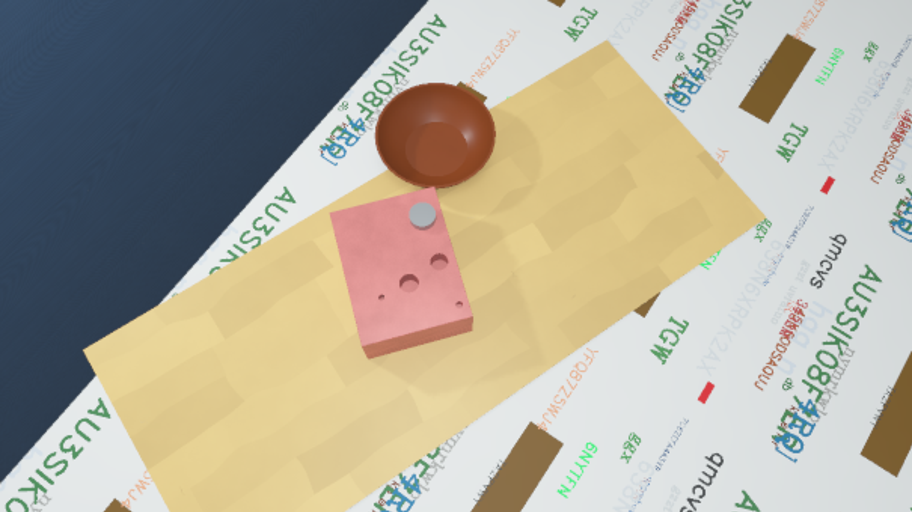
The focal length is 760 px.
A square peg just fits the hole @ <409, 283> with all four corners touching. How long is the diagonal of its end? 2 cm
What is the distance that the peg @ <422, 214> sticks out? 1 cm
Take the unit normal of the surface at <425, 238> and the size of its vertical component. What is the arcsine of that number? 89°
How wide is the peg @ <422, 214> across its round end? 3 cm
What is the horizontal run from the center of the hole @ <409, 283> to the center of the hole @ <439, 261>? 4 cm
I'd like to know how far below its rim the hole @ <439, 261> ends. 2 cm
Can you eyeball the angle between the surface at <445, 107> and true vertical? 46°
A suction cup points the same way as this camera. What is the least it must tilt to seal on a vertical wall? 68°
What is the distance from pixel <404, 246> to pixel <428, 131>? 17 cm
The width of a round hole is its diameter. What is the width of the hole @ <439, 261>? 2 cm
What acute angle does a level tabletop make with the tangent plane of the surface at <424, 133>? 1°
